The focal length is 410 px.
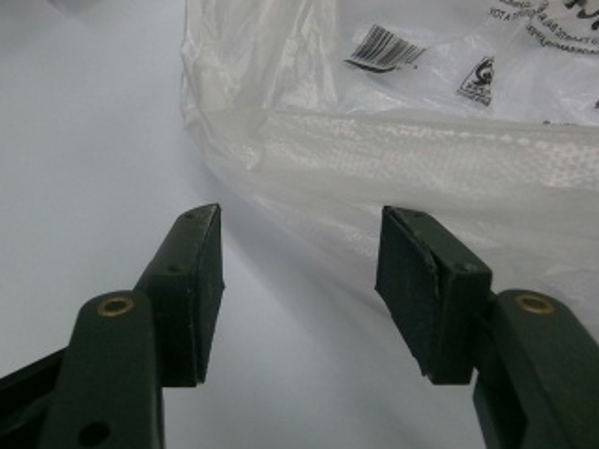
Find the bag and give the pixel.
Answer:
(465,141)

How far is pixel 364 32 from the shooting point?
21.2 cm

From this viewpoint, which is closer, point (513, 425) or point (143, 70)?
point (513, 425)

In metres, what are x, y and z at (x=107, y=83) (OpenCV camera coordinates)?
(-0.114, -0.084, 0.234)

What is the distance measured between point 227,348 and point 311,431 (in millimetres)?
41

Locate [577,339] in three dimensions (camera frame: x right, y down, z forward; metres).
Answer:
(0.043, 0.018, 0.065)

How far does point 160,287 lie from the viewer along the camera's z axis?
0.071m

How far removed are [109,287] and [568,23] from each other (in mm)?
233

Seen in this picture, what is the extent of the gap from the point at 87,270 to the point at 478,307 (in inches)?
6.35

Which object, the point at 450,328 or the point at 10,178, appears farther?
the point at 10,178

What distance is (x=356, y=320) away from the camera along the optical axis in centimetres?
14.4

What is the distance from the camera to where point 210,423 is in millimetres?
137

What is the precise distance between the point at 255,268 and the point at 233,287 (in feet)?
0.037

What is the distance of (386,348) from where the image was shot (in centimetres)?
13.9

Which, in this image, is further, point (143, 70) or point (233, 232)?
point (143, 70)

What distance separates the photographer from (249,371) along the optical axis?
0.143 meters

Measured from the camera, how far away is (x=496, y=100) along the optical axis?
0.176 metres

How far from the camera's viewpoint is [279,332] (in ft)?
0.484
